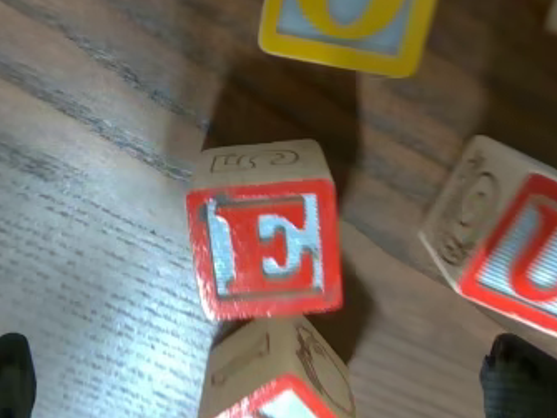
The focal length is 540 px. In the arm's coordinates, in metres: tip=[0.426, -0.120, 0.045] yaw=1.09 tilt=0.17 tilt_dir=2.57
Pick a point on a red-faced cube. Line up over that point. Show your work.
Red-faced cube: at (261, 207)
Where the gripper would land: (247, 305)
Gap right in the image ≈ 0.003 m
Gap up in the image ≈ 0.023 m
Image right, in the arm's axes = (cos(yaw), sin(yaw)) = (cos(1.09), sin(1.09)) = (0.462, 0.887)
Image up, in the arm's axes = (-sin(yaw), cos(yaw)) = (-0.887, 0.462)
Move = gap right × image right + gap up × image up = 0.003 × (0.462, 0.887) + 0.023 × (-0.887, 0.462) = (-0.019, 0.013) m
Goal = tip + move = (0.426, -0.120) + (-0.019, 0.013) = (0.407, -0.107) m
Length of the move = √((-0.019)² + 0.013²) = 0.023 m
Lined up before moving (within 0.02 m)? 0.023 ≥ 0.02, so no
